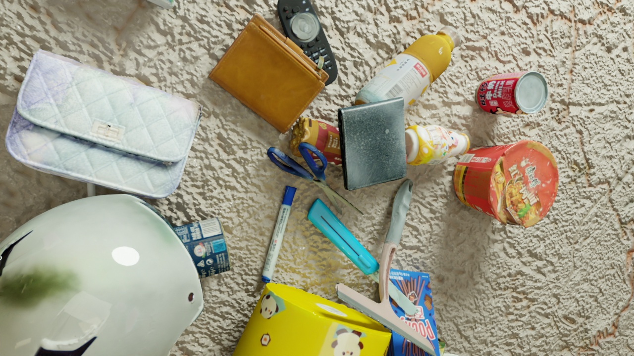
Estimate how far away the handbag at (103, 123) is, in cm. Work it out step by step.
Edges: (16, 101), (187, 157)
Real size across the line of sight ~ 21.4 cm
Size in the image = sqrt((187 - 16)**2 + (157 - 101)**2) = 180 px
Focal length ~ 450 px
Distance from the camera = focal length * real size / size in the image = 450 * 21.4 / 180 = 53.5 cm
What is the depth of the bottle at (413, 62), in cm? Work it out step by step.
Edges: (365, 103), (451, 26)
Real size across the line of sight ~ 17.3 cm
Size in the image = sqrt((451 - 365)**2 + (103 - 26)**2) = 115 px
Distance from the camera = focal length * real size / size in the image = 450 * 17.3 / 115 = 67.7 cm
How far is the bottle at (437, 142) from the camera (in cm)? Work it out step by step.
Edges: (405, 145), (469, 142)
Real size across the line of sight ~ 10.1 cm
Size in the image = sqrt((469 - 405)**2 + (145 - 142)**2) = 64 px
Distance from the camera = focal length * real size / size in the image = 450 * 10.1 / 64 = 71.0 cm
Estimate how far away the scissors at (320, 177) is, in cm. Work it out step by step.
Edges: (272, 146), (362, 213)
Real size across the line of sight ~ 15.8 cm
Size in the image = sqrt((362 - 272)**2 + (213 - 146)**2) = 112 px
Distance from the camera = focal length * real size / size in the image = 450 * 15.8 / 112 = 63.5 cm
